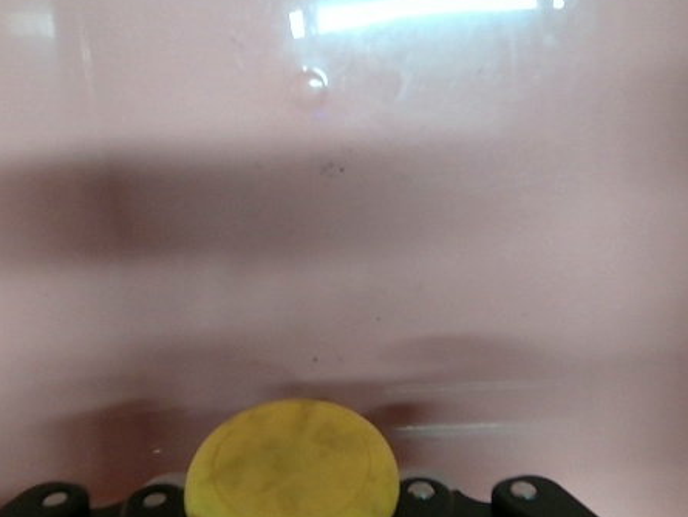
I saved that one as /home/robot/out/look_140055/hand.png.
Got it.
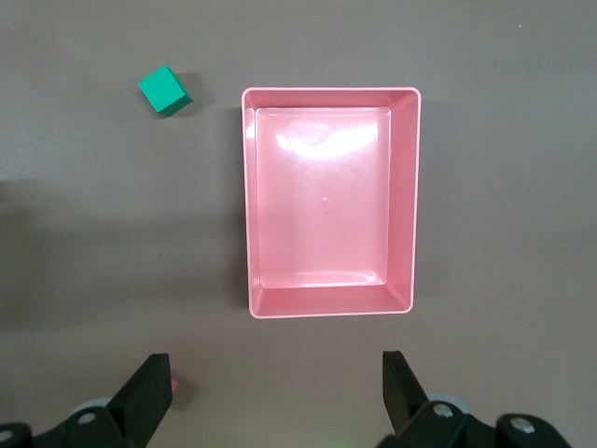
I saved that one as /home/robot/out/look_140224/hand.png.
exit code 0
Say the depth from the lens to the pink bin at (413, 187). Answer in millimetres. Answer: 506
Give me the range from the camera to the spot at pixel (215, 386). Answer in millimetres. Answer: 646
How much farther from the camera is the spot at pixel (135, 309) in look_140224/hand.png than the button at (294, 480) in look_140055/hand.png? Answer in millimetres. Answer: 510
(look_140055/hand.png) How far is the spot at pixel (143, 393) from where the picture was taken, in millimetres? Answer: 172
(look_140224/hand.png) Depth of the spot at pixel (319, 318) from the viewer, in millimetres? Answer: 634
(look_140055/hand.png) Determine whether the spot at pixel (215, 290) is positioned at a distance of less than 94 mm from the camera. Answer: No
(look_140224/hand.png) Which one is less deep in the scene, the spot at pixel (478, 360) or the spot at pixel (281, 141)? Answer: spot at pixel (281, 141)
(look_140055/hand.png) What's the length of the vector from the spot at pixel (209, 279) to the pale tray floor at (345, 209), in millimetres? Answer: 41
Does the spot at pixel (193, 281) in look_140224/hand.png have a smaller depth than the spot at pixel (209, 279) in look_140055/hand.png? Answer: No
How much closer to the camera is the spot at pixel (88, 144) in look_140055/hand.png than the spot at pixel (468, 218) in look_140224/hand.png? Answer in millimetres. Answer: 462
